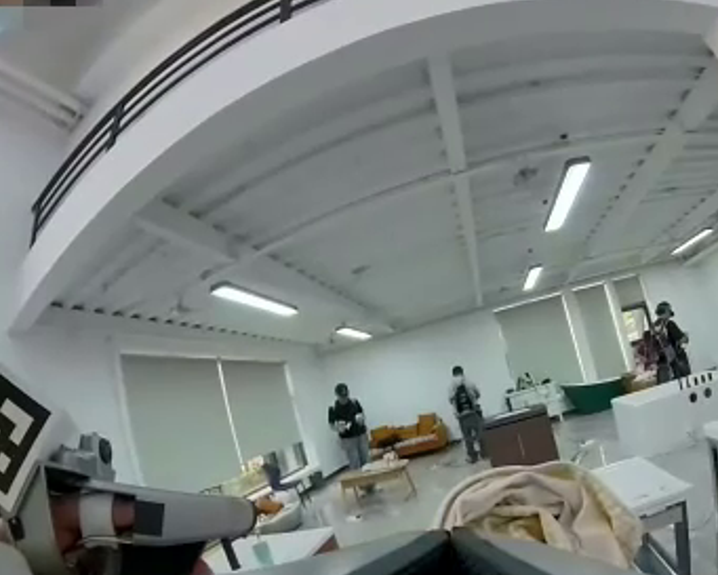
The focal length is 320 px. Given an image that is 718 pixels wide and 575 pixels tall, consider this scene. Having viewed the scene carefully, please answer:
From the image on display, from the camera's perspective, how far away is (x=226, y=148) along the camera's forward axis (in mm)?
1939

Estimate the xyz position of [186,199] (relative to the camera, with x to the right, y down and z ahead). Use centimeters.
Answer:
(-118.6, -63.0, 223.9)

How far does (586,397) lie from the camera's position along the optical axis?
4.057m

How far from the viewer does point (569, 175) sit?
203.5cm

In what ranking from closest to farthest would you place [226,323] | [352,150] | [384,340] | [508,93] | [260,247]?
[508,93], [352,150], [260,247], [226,323], [384,340]

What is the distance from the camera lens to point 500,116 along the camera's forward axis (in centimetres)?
197.2

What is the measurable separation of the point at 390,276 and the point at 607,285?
3546 millimetres

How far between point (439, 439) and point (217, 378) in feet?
11.713

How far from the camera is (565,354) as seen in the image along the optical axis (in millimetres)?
4269

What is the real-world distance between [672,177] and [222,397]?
6.451 m

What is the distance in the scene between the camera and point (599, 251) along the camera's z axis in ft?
12.907

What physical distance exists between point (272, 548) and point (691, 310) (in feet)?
20.400

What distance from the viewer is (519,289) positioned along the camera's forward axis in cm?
481.8

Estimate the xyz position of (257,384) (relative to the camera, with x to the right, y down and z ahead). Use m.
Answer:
(-1.716, 1.519, 5.216)

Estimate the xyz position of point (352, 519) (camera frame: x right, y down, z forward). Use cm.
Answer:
(-20.5, 248.7, 295.5)

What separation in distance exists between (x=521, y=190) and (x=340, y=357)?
3.974 metres

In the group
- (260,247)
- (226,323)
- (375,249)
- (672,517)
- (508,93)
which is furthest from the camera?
(226,323)

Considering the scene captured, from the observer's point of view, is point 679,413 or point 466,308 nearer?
point 679,413

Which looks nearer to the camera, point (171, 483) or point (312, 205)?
point (312, 205)

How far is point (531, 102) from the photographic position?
1835 mm

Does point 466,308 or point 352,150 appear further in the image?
point 466,308

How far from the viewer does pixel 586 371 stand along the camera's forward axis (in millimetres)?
4051

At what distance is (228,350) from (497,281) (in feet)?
14.307
